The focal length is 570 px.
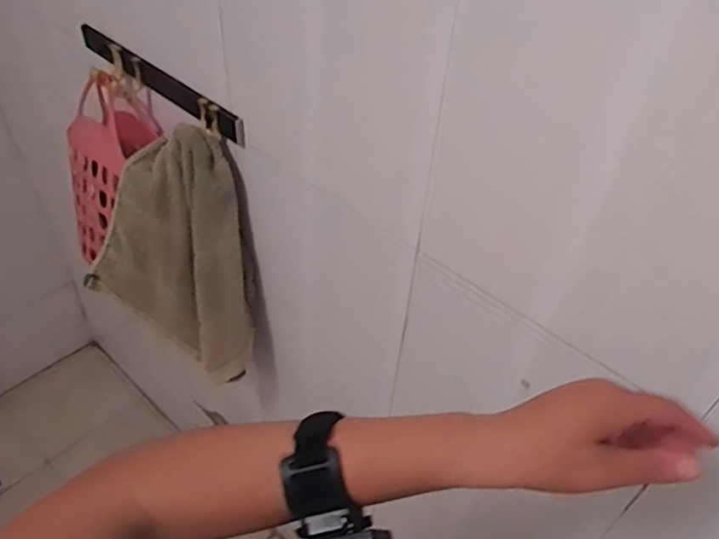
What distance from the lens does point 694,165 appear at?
359 millimetres

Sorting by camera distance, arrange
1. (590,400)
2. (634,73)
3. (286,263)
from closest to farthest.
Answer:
(590,400), (634,73), (286,263)

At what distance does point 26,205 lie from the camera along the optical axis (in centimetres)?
136.4

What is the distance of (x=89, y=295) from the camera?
5.111 ft

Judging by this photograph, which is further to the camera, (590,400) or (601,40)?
(601,40)

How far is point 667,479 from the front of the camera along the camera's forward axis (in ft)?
0.999

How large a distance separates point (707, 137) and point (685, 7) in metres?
0.081

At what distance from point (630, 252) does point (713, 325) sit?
3.06 inches

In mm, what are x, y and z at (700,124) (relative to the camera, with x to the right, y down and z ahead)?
(216, -92, 343)

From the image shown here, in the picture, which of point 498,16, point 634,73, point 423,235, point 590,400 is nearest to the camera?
point 590,400

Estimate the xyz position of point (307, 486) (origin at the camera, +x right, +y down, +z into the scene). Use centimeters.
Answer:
(-3.0, 12.6, 33.2)

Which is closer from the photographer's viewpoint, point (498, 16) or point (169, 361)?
point (498, 16)

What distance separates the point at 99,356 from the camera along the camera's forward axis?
5.450 feet

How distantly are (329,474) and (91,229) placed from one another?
24.89 inches

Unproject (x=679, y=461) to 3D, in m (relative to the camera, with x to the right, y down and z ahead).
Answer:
(0.179, 0.108, 0.305)

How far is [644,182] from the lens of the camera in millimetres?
389

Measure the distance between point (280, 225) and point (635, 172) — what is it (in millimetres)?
470

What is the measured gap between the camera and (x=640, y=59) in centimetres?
35.0

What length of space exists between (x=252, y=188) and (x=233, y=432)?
0.438 m

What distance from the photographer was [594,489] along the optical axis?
0.303 meters

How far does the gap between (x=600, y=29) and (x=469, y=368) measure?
1.130 ft

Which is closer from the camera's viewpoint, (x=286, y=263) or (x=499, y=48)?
(x=499, y=48)

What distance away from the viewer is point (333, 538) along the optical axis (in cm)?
33.8
